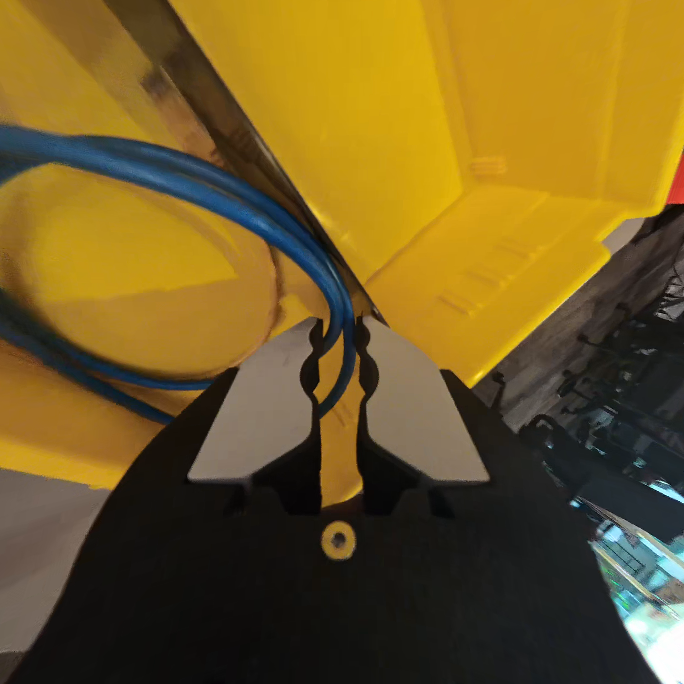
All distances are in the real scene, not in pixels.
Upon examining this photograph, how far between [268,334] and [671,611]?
23.021 feet

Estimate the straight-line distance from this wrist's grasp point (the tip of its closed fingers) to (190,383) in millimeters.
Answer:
102

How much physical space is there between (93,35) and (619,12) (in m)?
0.189

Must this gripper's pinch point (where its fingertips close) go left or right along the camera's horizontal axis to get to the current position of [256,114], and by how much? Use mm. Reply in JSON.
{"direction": "left", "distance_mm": 38}

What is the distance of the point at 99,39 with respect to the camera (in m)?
0.102

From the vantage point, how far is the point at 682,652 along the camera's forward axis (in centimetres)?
381.1

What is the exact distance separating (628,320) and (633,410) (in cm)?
85.6

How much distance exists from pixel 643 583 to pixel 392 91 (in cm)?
685.2

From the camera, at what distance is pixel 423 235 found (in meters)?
0.200

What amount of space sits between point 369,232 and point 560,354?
102.18 inches

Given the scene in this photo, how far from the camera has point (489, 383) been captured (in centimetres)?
186.2

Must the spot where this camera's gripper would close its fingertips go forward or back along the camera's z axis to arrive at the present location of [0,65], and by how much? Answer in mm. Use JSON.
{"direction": "back", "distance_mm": 48}

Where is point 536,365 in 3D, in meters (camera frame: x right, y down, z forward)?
(1.411, 0.172, 2.083)

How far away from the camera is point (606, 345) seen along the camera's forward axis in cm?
245.4

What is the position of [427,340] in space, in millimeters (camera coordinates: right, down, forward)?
(48, -1, 160)

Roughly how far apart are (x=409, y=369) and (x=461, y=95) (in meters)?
0.178

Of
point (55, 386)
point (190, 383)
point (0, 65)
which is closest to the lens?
point (0, 65)

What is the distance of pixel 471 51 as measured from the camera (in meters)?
0.149

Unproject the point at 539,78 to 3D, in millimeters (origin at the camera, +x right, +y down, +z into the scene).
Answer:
(94, -125, 136)

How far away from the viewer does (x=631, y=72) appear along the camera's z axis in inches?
4.48

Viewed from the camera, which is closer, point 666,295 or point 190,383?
point 190,383

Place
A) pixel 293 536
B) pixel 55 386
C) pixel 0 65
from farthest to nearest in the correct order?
pixel 55 386 → pixel 0 65 → pixel 293 536

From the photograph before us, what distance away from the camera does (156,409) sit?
166 millimetres

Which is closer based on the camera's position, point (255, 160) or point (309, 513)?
point (255, 160)

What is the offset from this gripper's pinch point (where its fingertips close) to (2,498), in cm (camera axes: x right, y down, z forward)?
(-19.6, 10.1, 2.3)

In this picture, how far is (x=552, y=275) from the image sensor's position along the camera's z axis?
144 mm

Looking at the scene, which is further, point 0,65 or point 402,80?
point 402,80
